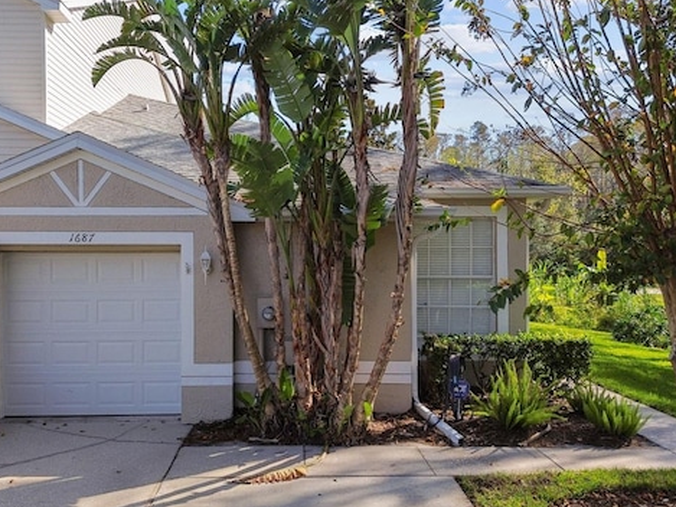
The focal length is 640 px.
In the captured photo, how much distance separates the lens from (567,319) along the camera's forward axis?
2061 centimetres

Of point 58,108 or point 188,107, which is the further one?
point 58,108

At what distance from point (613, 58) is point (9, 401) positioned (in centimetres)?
796

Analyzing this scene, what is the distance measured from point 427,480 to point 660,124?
3615mm

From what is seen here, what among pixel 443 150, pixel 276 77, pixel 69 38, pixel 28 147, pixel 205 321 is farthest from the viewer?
pixel 443 150

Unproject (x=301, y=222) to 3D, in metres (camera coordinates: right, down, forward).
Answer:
(-0.42, -0.35, 7.34)

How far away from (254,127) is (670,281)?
10.4 metres

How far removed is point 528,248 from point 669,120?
6470 mm

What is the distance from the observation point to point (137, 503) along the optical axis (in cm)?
525

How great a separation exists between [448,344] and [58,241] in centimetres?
545

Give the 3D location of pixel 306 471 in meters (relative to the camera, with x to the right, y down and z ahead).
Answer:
(-0.31, 2.14, 6.14)

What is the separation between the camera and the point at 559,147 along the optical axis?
15.5 feet

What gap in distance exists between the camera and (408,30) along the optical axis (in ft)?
21.0

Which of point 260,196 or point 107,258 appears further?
point 107,258

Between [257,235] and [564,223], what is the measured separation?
459cm

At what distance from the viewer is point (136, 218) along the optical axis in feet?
26.1

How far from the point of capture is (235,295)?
23.6ft

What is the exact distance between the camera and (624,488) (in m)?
5.67

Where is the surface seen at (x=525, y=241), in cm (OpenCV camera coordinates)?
(296, -18, 1041)

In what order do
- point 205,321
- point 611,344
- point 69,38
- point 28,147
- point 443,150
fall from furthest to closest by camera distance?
point 443,150, point 611,344, point 69,38, point 28,147, point 205,321

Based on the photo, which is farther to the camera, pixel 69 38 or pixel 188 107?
pixel 69 38

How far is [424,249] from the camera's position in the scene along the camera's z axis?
34.0 ft

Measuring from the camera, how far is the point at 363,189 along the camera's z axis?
701cm
